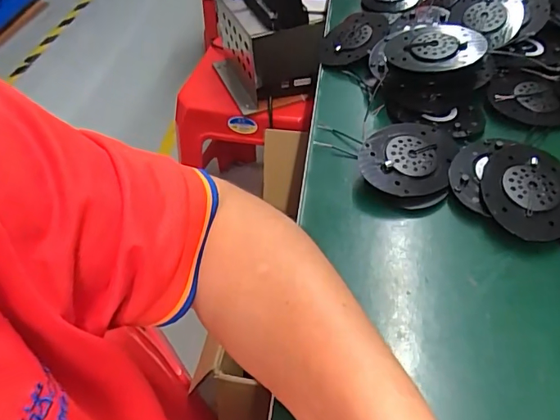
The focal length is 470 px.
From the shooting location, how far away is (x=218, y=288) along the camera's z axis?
10.32 inches

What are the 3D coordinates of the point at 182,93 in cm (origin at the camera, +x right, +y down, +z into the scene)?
(-18.6, -22.5, 90.5)

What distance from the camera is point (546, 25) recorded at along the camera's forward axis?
1.453ft

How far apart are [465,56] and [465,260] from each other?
181 mm

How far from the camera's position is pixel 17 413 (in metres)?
0.19

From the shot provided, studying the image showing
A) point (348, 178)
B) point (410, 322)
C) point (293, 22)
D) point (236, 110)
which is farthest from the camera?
point (236, 110)

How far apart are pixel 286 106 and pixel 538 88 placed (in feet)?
1.70

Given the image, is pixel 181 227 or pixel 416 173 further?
pixel 416 173

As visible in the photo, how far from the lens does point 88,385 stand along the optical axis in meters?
0.24

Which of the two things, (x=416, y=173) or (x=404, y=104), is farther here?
(x=404, y=104)

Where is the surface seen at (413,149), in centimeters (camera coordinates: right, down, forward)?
(10.5, -4.8, 35.7)

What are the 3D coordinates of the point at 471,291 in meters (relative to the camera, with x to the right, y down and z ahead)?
(0.125, 0.053, 0.298)

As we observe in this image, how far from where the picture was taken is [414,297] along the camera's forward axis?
0.982 feet

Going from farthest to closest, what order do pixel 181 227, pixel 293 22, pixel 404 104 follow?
pixel 293 22, pixel 404 104, pixel 181 227

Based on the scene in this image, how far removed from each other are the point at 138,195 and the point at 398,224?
0.19 meters

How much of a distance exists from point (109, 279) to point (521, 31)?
422 mm

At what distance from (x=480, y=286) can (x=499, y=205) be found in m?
0.06

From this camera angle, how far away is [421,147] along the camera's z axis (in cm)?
36.1

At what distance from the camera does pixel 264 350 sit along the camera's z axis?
231 mm

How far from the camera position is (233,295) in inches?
9.91

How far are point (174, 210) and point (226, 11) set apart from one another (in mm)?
676

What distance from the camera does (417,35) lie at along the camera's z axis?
413mm
